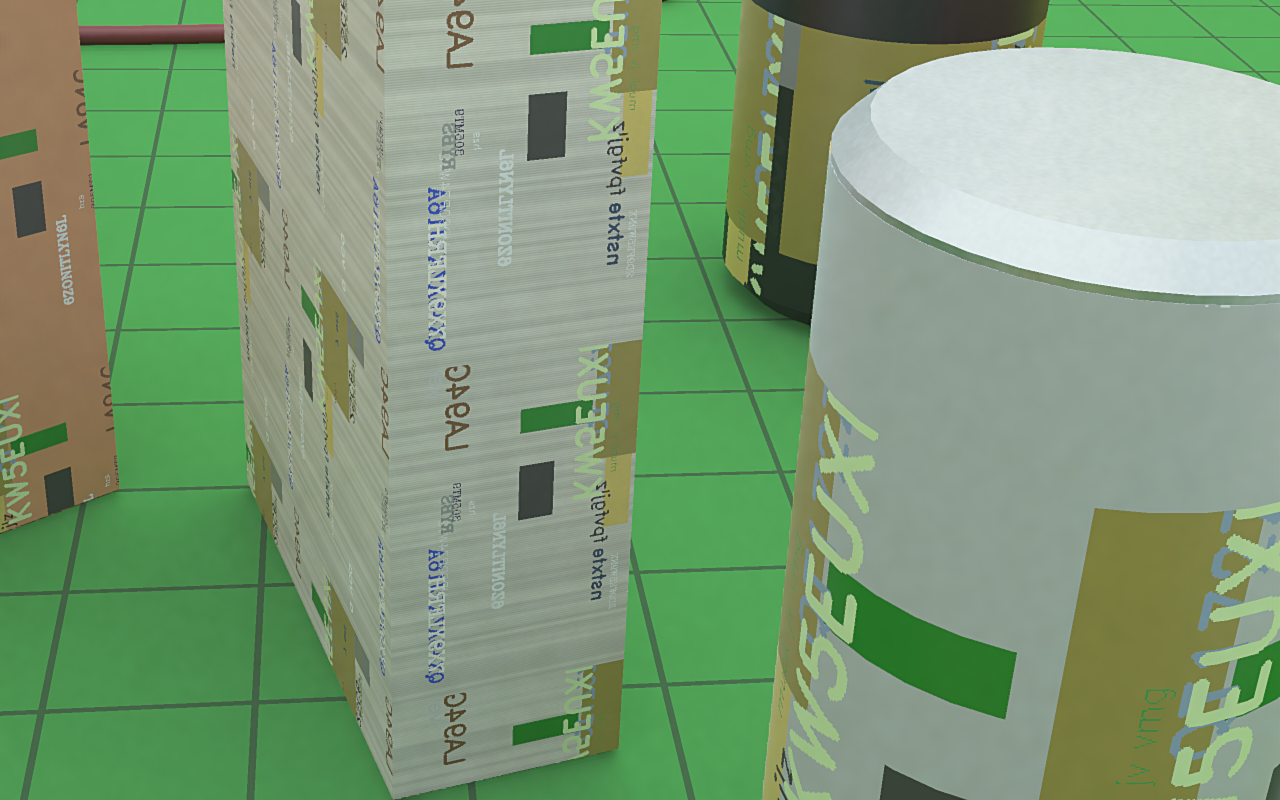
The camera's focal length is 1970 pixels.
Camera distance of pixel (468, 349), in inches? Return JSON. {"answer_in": 10.5}
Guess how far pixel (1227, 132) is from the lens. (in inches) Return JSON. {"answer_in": 8.7}
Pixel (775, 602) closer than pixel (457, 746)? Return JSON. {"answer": false}
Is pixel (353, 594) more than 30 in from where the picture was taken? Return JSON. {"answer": false}
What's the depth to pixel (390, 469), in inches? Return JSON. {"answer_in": 10.6}
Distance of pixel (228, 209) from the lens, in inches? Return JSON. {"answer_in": 19.2}
